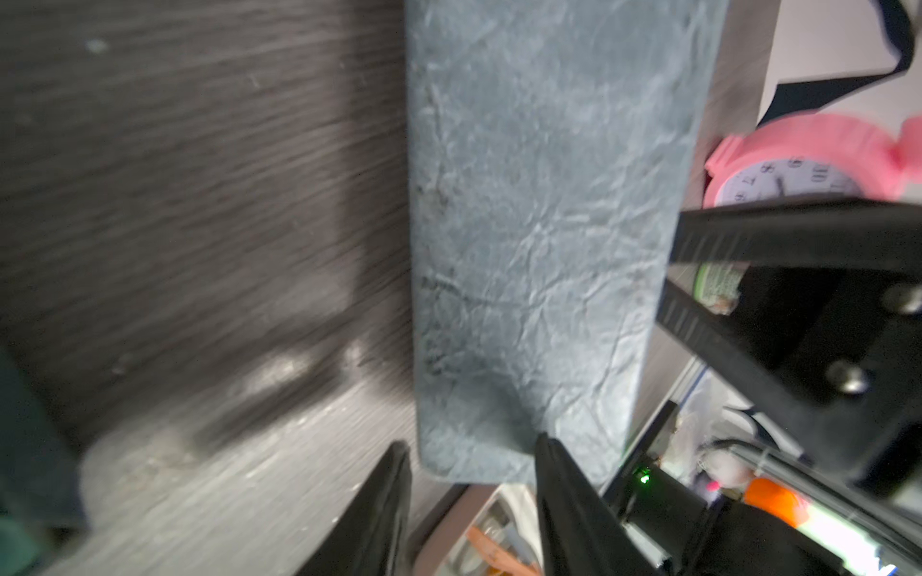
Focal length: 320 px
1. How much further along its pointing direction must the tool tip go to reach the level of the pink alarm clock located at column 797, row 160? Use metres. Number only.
0.174
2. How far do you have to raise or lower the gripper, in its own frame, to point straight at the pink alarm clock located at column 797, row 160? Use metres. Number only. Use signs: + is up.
0.055
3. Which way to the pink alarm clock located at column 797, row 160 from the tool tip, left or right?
right
